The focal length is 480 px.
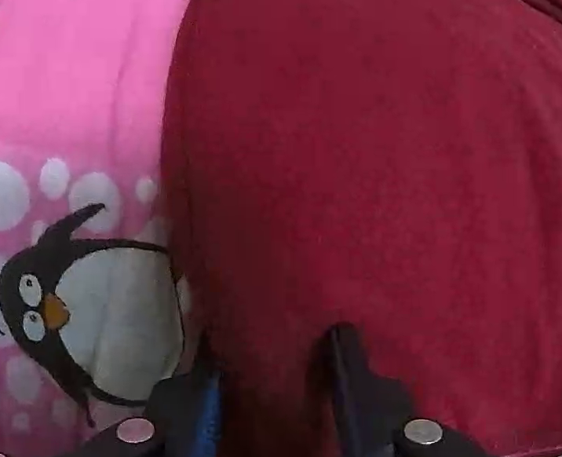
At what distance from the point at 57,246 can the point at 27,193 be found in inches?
0.59

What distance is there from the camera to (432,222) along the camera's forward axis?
0.463 ft

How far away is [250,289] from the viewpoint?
11.1cm

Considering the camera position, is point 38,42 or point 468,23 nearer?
point 38,42

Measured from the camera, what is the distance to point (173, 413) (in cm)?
8.5

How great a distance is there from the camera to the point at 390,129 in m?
0.148

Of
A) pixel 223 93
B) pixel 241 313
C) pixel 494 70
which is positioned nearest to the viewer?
pixel 241 313

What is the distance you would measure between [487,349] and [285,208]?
78 millimetres

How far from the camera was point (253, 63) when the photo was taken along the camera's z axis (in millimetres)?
137

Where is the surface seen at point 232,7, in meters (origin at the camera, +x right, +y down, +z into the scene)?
(-0.016, -0.071, 0.144)

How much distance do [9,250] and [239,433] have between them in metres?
0.067

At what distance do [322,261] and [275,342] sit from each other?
0.081 ft

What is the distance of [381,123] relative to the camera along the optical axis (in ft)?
0.483

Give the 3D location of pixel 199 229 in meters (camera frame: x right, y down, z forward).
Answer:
(-0.019, 0.000, 0.113)

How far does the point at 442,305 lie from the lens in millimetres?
134

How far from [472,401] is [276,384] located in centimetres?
6.4

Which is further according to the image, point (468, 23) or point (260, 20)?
point (468, 23)

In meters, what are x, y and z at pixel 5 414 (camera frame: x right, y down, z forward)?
(-0.061, 0.041, 0.088)

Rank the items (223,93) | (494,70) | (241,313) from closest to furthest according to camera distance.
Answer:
(241,313) < (223,93) < (494,70)

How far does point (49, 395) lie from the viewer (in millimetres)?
94

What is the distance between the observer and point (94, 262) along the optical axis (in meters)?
0.106

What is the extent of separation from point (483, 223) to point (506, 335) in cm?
3.8

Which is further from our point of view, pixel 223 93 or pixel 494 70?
pixel 494 70
